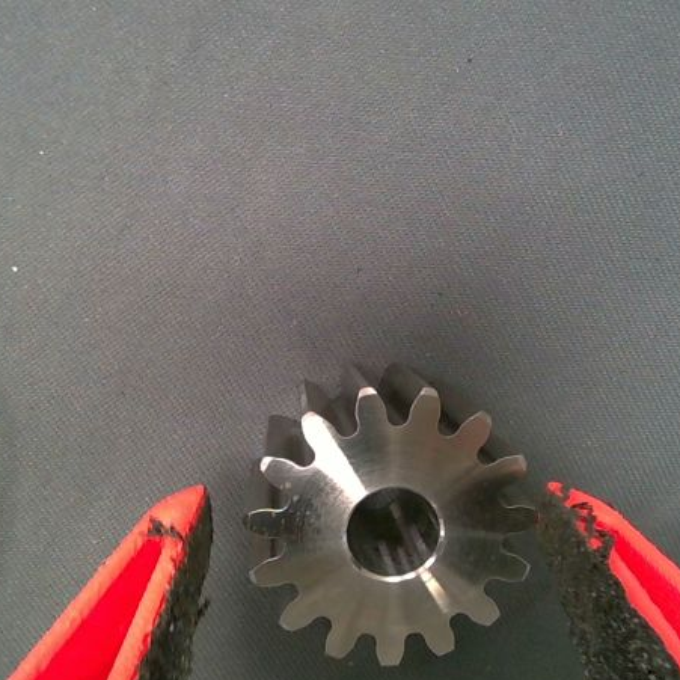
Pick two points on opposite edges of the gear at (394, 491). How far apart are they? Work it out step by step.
Actual size ≈ 4.3 cm
Endpoints: (373, 635), (412, 372)
Apparent size = √((412 - 373)² + (635 - 372)²) = 266 px
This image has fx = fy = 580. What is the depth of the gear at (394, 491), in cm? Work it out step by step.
Distance = focal length · actual size / apparent size = 580 · 4.3 / 266 = 9.4 cm
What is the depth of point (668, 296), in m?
0.122
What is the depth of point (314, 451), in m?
0.089
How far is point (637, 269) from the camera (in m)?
0.121
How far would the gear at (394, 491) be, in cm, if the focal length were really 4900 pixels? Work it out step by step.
Distance = focal length · actual size / apparent size = 4900 · 4.3 / 266 = 79.2 cm
